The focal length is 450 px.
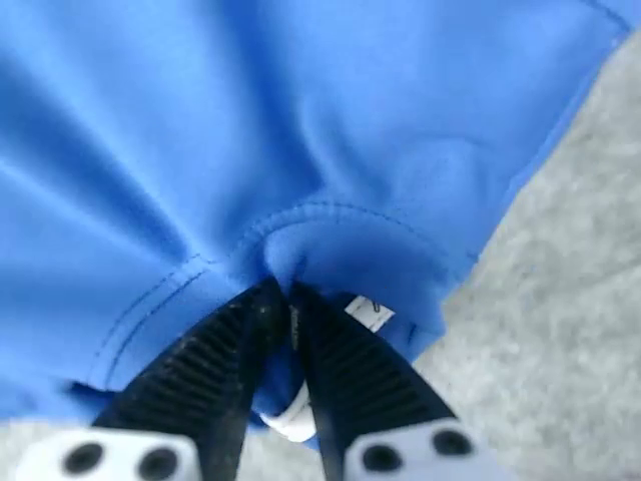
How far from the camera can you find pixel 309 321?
0.113m

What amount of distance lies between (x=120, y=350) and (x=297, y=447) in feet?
0.287

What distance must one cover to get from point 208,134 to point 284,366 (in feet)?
0.225

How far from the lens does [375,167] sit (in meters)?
0.103

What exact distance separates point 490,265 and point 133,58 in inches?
3.93

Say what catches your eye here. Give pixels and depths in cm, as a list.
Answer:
- blue shirt (301,120): 10.0 cm
- white label (367,314): 12.2 cm

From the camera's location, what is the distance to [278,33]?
90 millimetres

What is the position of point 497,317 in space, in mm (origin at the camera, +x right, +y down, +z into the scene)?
(54, 25, 134)

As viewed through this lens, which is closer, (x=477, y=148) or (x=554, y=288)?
(x=477, y=148)

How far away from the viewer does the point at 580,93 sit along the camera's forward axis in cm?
8.8

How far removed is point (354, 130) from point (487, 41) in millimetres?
30

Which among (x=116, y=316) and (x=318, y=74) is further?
(x=116, y=316)

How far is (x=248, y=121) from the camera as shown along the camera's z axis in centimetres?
10.2

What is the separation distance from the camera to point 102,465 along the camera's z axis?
7.1 cm

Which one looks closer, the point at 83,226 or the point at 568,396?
the point at 83,226

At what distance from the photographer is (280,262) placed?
0.120 metres

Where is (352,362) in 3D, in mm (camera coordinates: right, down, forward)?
(8, 28, 98)

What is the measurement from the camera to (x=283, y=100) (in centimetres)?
9.8
